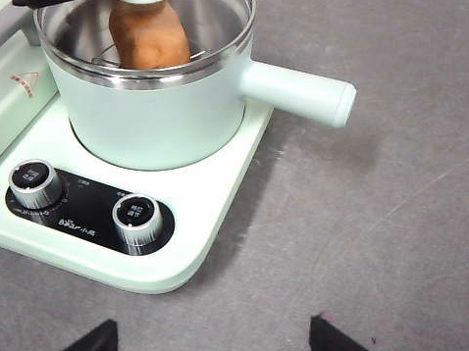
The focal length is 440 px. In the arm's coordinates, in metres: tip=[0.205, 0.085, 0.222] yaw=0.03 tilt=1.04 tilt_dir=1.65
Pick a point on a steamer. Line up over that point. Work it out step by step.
Steamer: at (155, 115)
Going straight down, the gripper lands: below the picture
Error right in the picture ≈ -0.045 m
Error up in the picture ≈ 0.197 m
Picture right, in the arm's axes = (cos(yaw), sin(yaw)) = (cos(0.03), sin(0.03)) = (1.000, 0.030)
Picture up, in the arm's axes = (-sin(yaw), cos(yaw)) = (-0.030, 1.000)
Move = error right × picture right + error up × picture up = -0.045 × (1.000, 0.030) + 0.197 × (-0.030, 1.000) = (-0.051, 0.196) m
Target = tip + move = (0.205, 0.085) + (-0.051, 0.196) = (0.154, 0.281) m
Length of the move = √((-0.051)² + 0.196²) = 0.203 m
Lined up before moving (within 0.02 m)? 0.203 ≥ 0.02, so no
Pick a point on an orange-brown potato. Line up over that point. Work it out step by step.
Orange-brown potato: at (149, 37)
Going straight down, the gripper lands: below the picture
Error right in the picture ≈ -0.050 m
Error up in the picture ≈ 0.250 m
Picture right, in the arm's axes = (cos(yaw), sin(yaw)) = (cos(0.03), sin(0.03)) = (1.000, 0.030)
Picture up, in the arm's axes = (-sin(yaw), cos(yaw)) = (-0.030, 1.000)
Move = error right × picture right + error up × picture up = -0.050 × (1.000, 0.030) + 0.250 × (-0.030, 1.000) = (-0.058, 0.248) m
Target = tip + move = (0.205, 0.085) + (-0.058, 0.248) = (0.147, 0.333) m
Length of the move = √((-0.058)² + 0.248²) = 0.255 m
Lined up before moving (within 0.02 m)? 0.255 ≥ 0.02, so no
